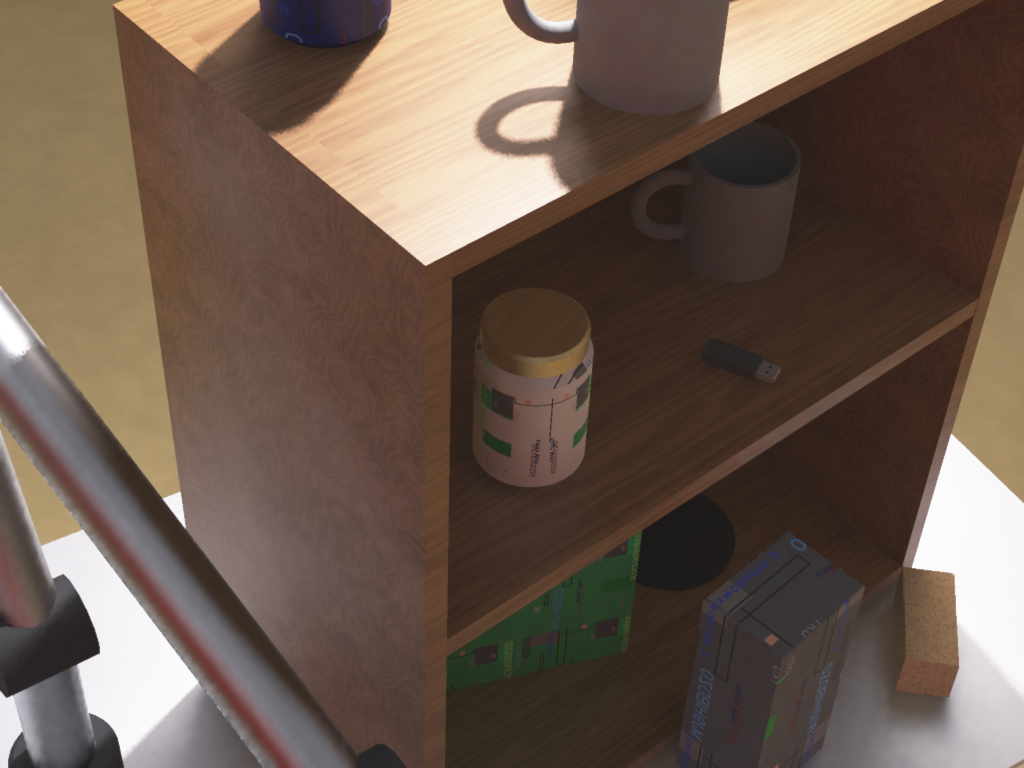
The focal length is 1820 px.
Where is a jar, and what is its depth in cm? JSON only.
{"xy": [532, 387], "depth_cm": 97.2}
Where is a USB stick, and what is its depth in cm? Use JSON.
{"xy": [739, 361], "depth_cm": 110.0}
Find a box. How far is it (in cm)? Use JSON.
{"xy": [925, 632], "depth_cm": 127.9}
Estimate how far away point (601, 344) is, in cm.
112.1
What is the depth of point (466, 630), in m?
0.964
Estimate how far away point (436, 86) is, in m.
0.853
